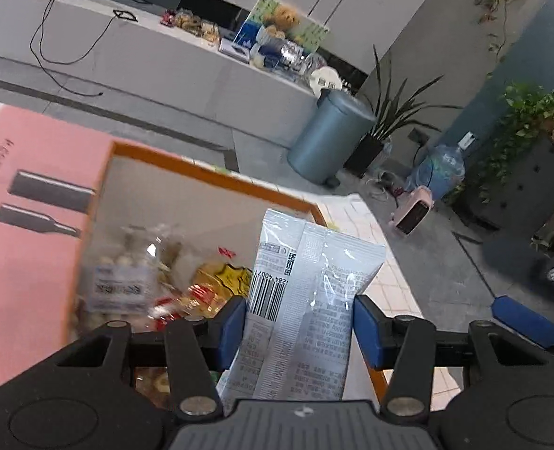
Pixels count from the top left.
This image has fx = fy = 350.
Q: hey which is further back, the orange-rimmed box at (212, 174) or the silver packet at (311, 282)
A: The orange-rimmed box.
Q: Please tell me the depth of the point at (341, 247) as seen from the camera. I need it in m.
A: 0.15 m.
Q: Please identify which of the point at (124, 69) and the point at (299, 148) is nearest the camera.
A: The point at (124, 69).
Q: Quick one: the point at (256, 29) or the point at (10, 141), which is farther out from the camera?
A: The point at (256, 29).
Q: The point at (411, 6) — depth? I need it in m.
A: 1.55 m.
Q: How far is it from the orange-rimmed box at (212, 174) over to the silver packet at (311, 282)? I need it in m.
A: 0.20 m.
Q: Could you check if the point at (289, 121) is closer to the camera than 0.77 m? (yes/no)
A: No.
